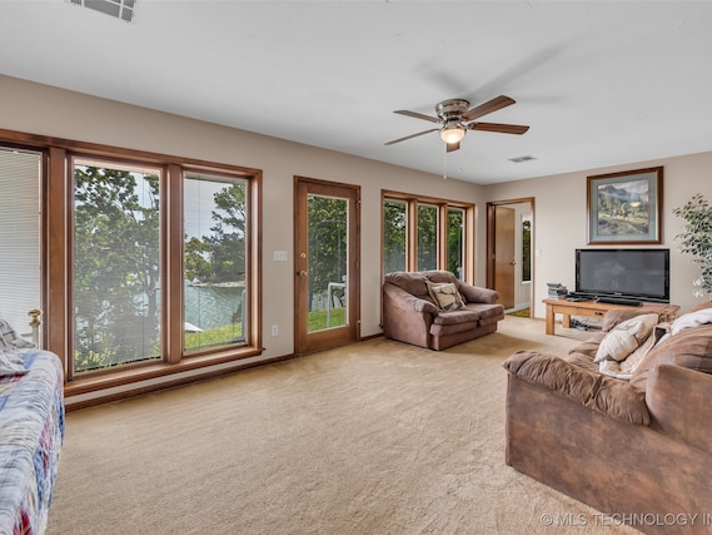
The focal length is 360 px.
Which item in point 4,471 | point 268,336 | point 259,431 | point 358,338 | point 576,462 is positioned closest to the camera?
point 4,471

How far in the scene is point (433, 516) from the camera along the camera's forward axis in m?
1.65

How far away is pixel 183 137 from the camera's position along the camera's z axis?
11.1 ft

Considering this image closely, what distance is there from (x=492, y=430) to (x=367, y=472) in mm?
952

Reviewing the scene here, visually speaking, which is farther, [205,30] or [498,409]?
[498,409]

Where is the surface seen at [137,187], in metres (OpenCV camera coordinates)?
(-1.92, -0.70, 3.28)

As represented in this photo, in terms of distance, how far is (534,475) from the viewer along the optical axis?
1871 mm

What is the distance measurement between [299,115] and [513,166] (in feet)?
11.0

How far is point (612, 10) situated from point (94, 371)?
14.0 feet

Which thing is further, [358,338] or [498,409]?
[358,338]

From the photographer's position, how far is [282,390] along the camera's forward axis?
126 inches

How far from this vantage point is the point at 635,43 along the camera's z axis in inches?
82.5

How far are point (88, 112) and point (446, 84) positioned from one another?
109 inches

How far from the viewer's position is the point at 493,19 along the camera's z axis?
6.28 feet

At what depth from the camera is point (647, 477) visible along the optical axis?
1.49 metres

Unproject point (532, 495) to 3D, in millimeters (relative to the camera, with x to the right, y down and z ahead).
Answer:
(874, 1126, 1769)

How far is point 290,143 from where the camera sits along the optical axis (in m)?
4.11

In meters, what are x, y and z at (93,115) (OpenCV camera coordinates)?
(-2.06, -1.19, 2.95)

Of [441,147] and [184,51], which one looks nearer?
[184,51]

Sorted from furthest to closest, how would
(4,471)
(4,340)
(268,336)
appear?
(268,336)
(4,340)
(4,471)

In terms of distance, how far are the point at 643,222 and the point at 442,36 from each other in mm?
4462

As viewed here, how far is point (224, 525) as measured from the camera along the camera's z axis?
5.41ft

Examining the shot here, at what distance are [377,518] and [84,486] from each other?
152 centimetres
